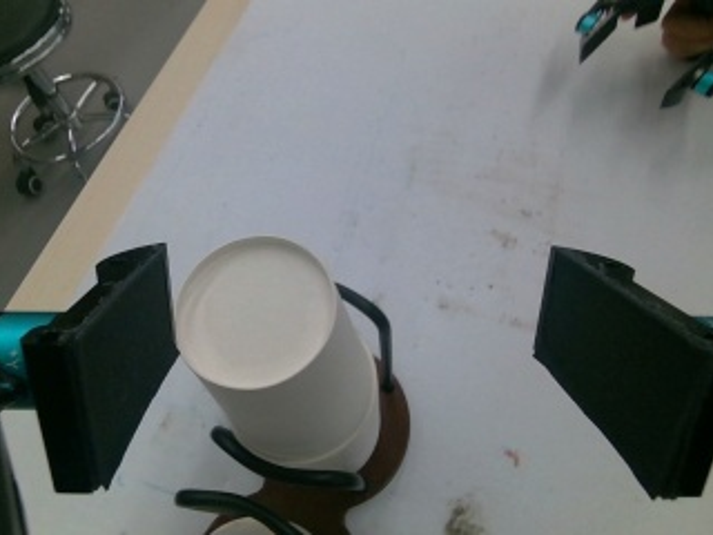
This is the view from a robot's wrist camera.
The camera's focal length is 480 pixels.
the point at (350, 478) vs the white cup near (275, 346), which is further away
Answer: The point at (350, 478).
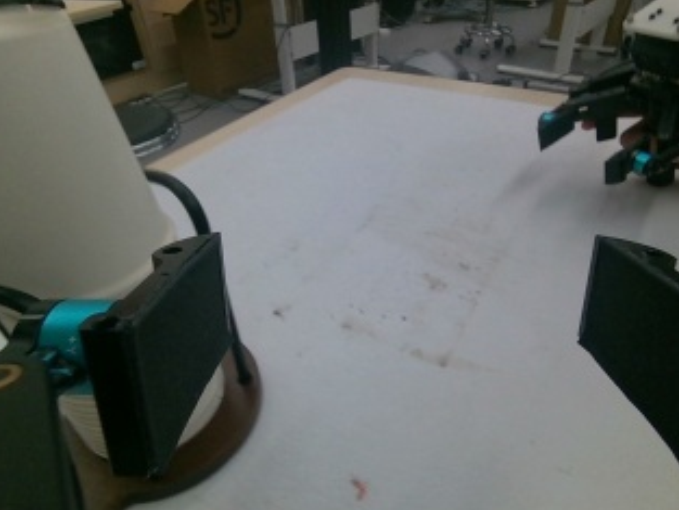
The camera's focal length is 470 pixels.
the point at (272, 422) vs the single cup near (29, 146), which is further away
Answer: The point at (272, 422).
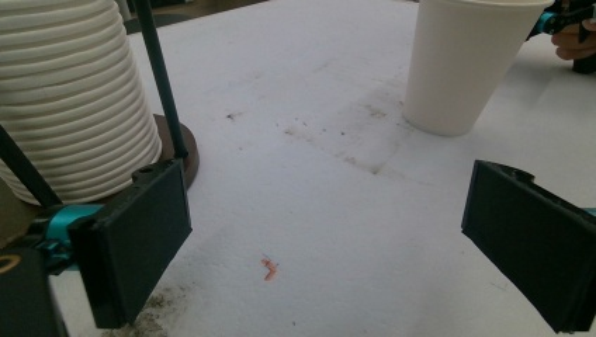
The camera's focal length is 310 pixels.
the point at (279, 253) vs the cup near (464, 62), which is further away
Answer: The cup near (464, 62).
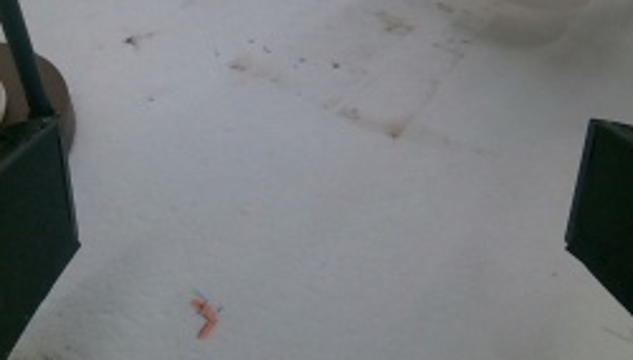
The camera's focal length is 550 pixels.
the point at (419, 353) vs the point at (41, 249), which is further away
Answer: The point at (419, 353).
